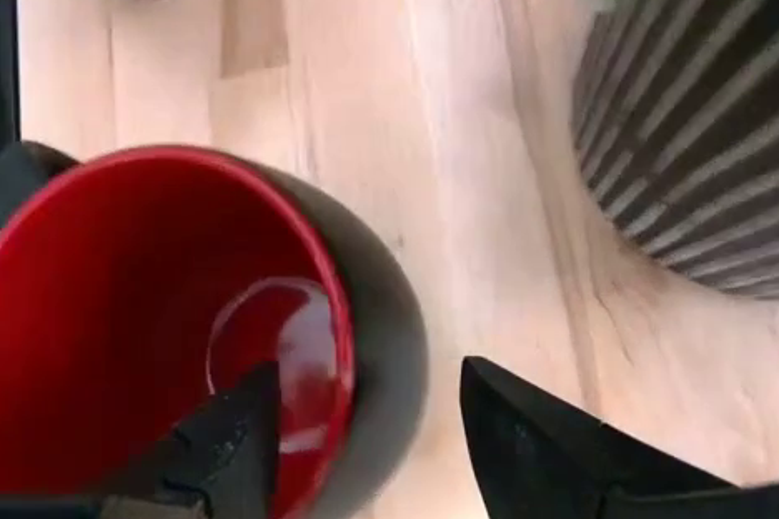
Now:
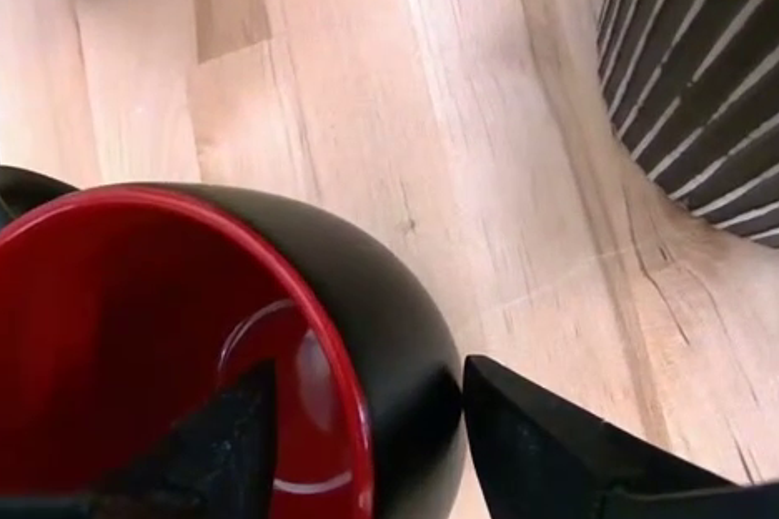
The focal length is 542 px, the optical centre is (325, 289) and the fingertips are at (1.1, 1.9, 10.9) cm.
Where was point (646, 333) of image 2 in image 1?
[596, 350]
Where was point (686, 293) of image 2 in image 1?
[631, 318]
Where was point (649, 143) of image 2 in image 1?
[610, 189]
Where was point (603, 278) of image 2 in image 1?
[562, 299]
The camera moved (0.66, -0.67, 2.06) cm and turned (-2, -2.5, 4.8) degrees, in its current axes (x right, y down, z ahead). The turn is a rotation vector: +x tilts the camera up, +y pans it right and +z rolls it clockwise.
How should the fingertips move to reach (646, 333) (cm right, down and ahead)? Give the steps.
In image 1: (596, 350)
Lens distortion: small
Corrected for the turn = (596, 350) rotated by (2, 2.5, -4.8) degrees = (629, 308)
Shift in y = 308 − 333 = -25 px
Pixels from centre = 308 − 289 = 19 px
Depth = (focal length × move down − pixels from centre × move ahead) ÷ shift = (542 × (-0.67) − 19 × 2.06) ÷ (-25) = (-363.14 − 39.14) ÷ (-25) = -402.28 ÷ (-25) = 16.1 cm
Right of the camera = (x − centre x) × depth ÷ focal length = (646 − 325) × 16.1 ÷ 542 = 9.5 cm
Down from the camera = (y − centre y) × depth ÷ focal length = (333 − 289) × 16.1 ÷ 542 = 1.3 cm
From the fingertips = (right, down, depth) − fingertips = (9.5, 1.3, 16.1) − (1.1, 1.9, 10.9) = (8.4, -0.6, 5.2) cm
Between the fingers? no
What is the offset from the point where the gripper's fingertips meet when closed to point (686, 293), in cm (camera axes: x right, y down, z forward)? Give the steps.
In image 1: (631, 318)
Lens distortion: small
Corrected for the turn = (631, 318) rotated by (2, 2.5, -4.8) degrees = (663, 272)
Shift in x = 663 − 686 = -23 px
Pixels from centre = 663 − 325 = 338 px
Depth = (focal length × move right − pixels from centre × move ahead) ÷ shift = (542 × 0.66 − 338 × 2.06) ÷ (-23) = (357.72 − 696.28) ÷ (-23) = -338.56 ÷ (-23) = 14.7 cm
Right of the camera = (x − centre x) × depth ÷ focal length = (686 − 325) × 14.7 ÷ 542 = 9.8 cm
Down from the camera = (y − centre y) × depth ÷ focal length = (293 − 289) × 14.7 ÷ 542 = 0.1 cm
From the fingertips = (right, down, depth) − fingertips = (9.8, 0.1, 14.7) − (1.1, 1.9, 10.9) = (8.7, -1.8, 3.8) cm
Between the fingers? no
